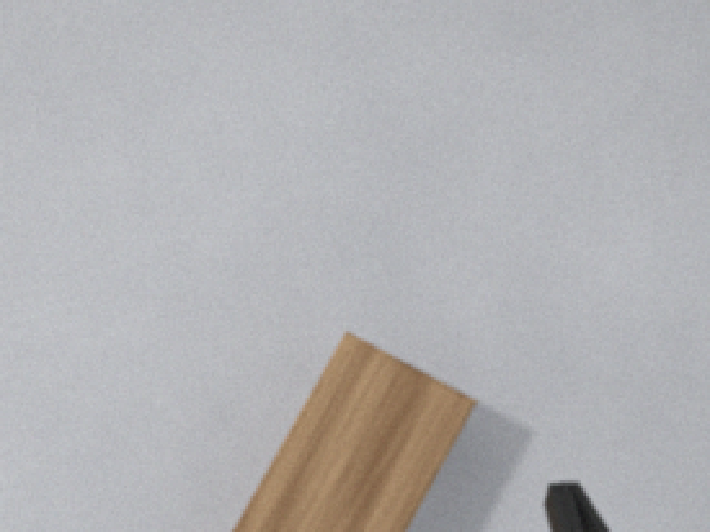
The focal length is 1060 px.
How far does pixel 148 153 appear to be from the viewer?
9.79 inches

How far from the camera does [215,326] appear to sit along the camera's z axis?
237mm

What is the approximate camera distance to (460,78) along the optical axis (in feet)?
0.828

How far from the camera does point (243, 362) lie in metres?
0.235

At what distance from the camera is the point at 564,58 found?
254mm

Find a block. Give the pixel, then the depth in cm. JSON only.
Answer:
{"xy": [336, 502], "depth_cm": 20.8}

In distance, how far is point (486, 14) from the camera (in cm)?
25.7
